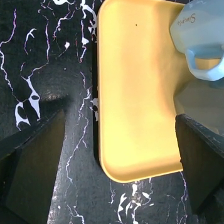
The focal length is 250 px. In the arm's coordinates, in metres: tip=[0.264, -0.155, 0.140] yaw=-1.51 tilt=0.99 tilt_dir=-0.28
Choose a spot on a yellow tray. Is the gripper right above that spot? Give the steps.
Yellow tray: pixel (136, 92)
Going straight down, the gripper lands at: (66, 108)
Error right in the picture ~ 0.084 m
Error up in the picture ~ 0.020 m
Picture right, in the arm's axes = (cos(yaw), sin(yaw)) = (cos(-1.51), sin(-1.51)) = (0.061, -0.998)
Picture up, in the arm's axes = (-sin(yaw), cos(yaw)) = (0.998, 0.061)
Move = error right * picture right + error up * picture up = 0.084 * (0.061, -0.998) + 0.020 * (0.998, 0.061) = (0.025, -0.083) m
Goal = tip + move = (0.264, -0.155) + (0.025, -0.083) = (0.289, -0.238) m
Length of the move = sqrt(0.025**2 + (-0.083)**2) = 0.087 m
Lined up (within 0.02 m)? 0.087 >= 0.02, so no
